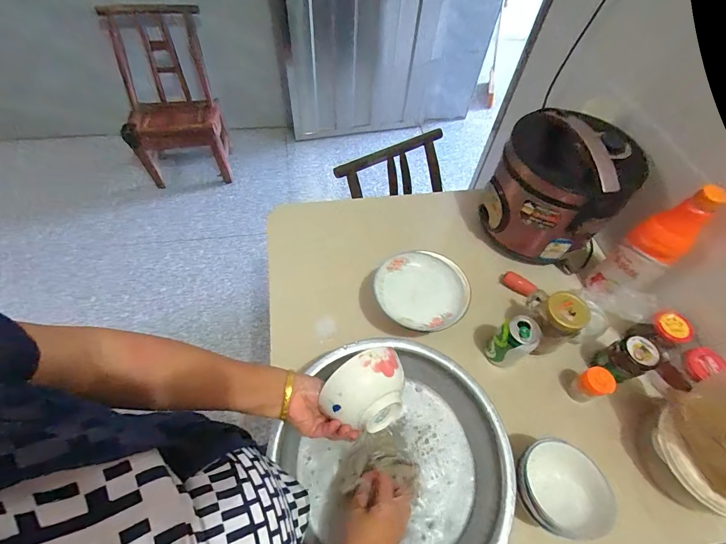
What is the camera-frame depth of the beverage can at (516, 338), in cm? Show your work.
Edges: (485, 357), (538, 324)
Real size across the view ≈ 11.6 cm
Size in the image = sqrt((538 - 485)^2 + (357 - 324)^2) = 62 px
Focal length ≈ 350 px
Distance = focal length * real size / size in the image = 350 * 11.6 / 62 = 65.5 cm
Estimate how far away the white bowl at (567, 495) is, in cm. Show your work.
Edges: (566, 442), (566, 539)
Real size across the view ≈ 14.4 cm
Size in the image = 539 - 442 = 97 px
Distance = focal length * real size / size in the image = 350 * 14.4 / 97 = 52.0 cm
